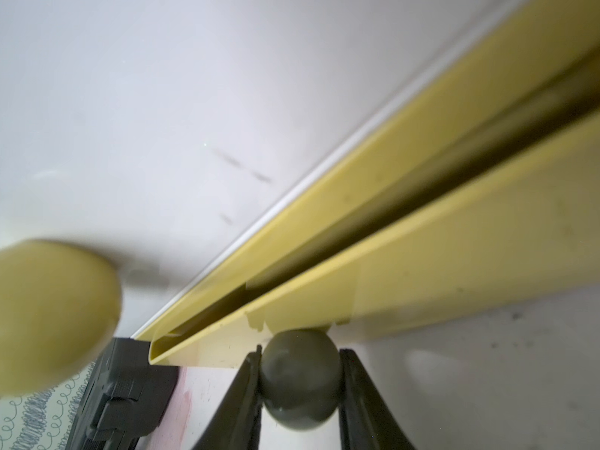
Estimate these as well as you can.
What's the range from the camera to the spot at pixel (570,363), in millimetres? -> about 65 millimetres
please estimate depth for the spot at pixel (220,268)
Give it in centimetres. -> about 6.3 centimetres
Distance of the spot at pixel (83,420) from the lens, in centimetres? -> about 28.9 centimetres
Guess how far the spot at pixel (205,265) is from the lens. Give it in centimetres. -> about 6.3 centimetres
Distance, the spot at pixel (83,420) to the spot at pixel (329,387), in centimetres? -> about 36.9 centimetres
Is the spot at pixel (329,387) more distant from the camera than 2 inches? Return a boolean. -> true
